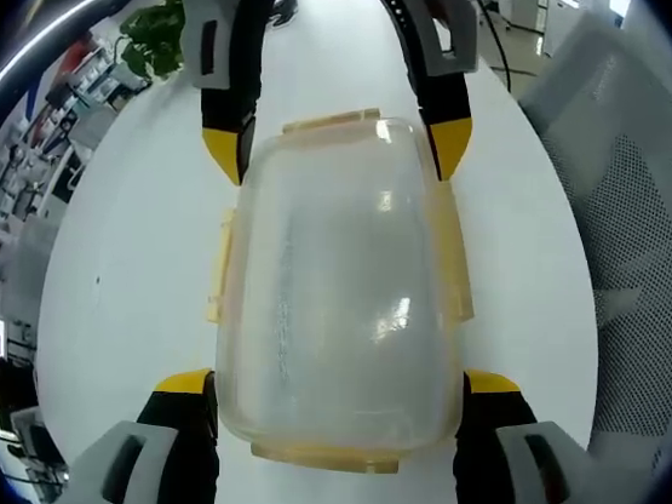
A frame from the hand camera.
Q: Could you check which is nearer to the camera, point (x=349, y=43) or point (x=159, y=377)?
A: point (x=159, y=377)
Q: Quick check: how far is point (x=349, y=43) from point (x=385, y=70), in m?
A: 0.143m
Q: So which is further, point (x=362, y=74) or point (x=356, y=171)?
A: point (x=362, y=74)
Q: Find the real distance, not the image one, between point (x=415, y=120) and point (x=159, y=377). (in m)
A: 0.369m
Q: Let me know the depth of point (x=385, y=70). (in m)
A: 0.270m
